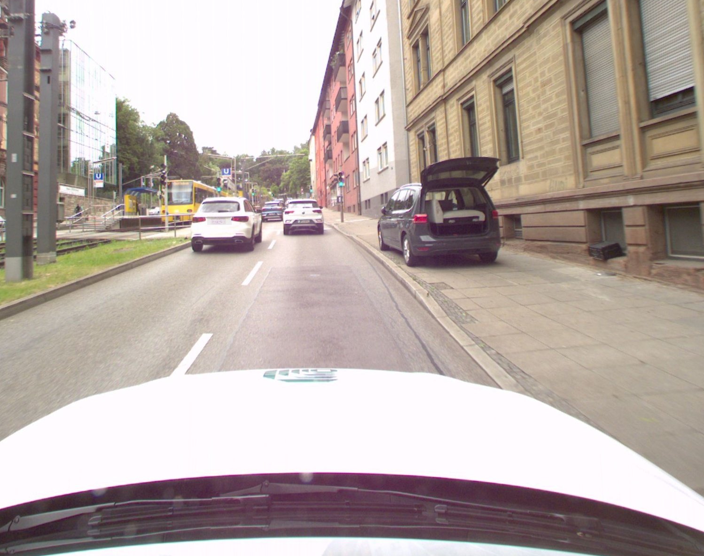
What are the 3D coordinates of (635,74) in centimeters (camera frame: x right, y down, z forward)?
(423, -305, 705)

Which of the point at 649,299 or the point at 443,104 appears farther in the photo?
the point at 443,104

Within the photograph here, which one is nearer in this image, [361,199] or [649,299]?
[649,299]

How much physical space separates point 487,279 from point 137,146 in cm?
6434

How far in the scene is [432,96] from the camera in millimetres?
15591

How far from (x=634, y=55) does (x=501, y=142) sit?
457cm

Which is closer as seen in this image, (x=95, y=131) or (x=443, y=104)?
(x=443, y=104)

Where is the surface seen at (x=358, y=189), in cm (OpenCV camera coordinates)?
(36, -638, 3299)

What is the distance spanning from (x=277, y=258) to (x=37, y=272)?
5.50m

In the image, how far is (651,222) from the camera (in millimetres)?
7215

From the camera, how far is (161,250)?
1242 centimetres

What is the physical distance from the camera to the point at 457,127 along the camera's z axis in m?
13.6

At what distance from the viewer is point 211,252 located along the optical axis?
12695mm

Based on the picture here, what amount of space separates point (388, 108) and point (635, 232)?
16.8 metres

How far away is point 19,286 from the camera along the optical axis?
23.7 feet

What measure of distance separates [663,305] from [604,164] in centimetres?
298

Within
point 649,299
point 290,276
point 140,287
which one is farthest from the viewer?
point 290,276

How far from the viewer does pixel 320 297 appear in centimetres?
732

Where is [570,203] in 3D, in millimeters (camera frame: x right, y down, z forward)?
(3947, -1399, 8848)

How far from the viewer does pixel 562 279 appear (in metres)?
7.65

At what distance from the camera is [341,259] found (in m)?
11.6

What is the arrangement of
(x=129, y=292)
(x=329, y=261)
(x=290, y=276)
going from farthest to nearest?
(x=329, y=261), (x=290, y=276), (x=129, y=292)

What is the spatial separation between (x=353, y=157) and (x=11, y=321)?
31.1 meters
